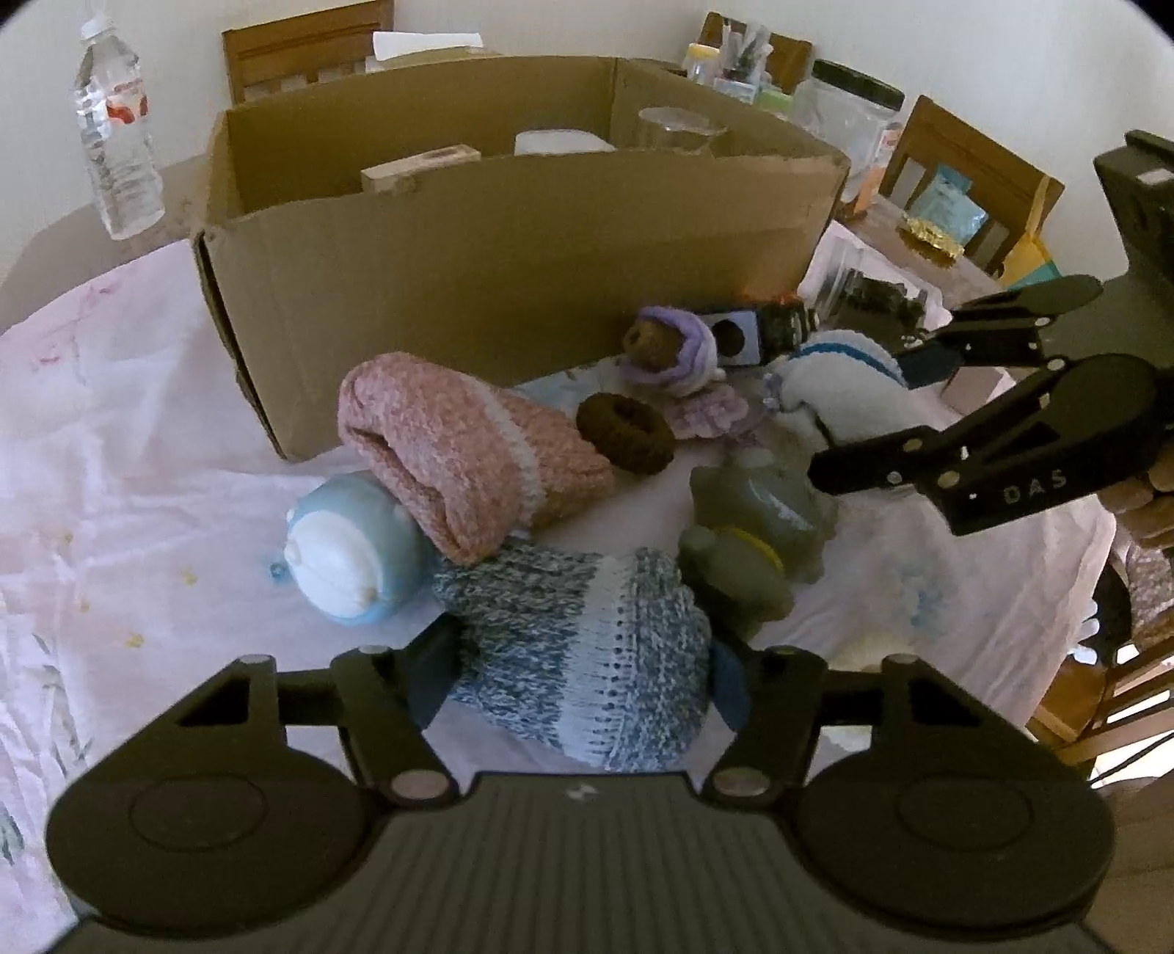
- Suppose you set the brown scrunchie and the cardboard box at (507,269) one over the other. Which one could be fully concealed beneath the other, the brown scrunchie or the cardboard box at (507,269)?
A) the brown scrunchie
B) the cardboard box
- A
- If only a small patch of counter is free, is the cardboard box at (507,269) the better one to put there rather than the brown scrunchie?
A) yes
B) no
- B
